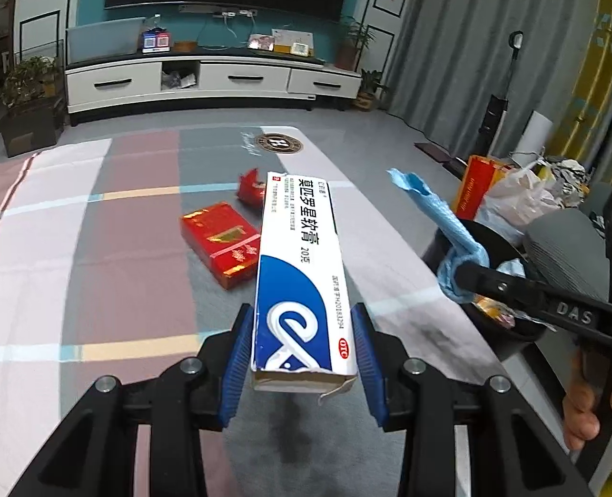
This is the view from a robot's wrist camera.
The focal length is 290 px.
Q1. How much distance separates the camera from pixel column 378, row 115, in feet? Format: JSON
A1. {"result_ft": 7.8}

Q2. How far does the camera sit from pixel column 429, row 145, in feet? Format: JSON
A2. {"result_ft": 6.7}

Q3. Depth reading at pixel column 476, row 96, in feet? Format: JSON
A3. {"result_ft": 5.6}

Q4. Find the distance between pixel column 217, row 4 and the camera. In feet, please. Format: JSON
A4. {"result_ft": 4.4}

